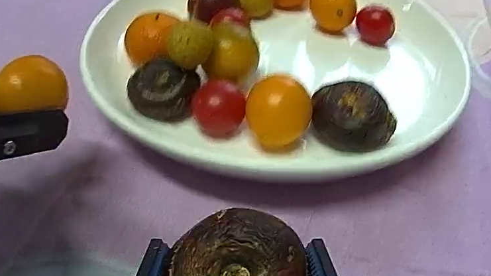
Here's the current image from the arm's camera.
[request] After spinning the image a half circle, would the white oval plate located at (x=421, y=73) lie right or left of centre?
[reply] left
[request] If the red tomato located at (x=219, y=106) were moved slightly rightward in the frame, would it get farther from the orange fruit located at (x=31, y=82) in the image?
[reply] yes
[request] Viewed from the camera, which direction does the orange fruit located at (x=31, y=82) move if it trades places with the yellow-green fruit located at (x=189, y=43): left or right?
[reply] right
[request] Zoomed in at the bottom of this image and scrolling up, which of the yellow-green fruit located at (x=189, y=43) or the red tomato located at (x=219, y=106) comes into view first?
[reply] the red tomato
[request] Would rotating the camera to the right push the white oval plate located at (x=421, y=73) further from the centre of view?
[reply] no
